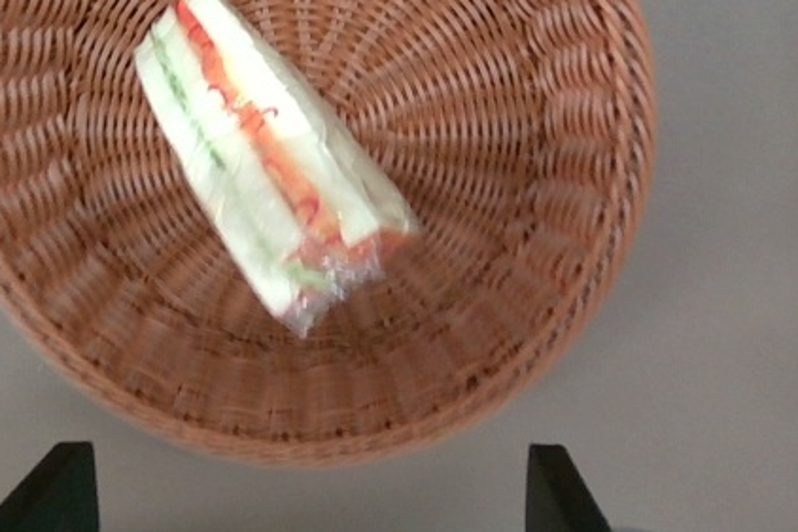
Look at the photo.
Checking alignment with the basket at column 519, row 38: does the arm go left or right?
Pretty sure it's right.

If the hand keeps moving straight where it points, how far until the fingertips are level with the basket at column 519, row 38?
It's 0.186 meters.

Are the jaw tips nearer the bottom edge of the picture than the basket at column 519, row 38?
Yes.

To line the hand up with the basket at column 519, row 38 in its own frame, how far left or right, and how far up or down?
Go 0.079 meters right and 0.104 meters up.

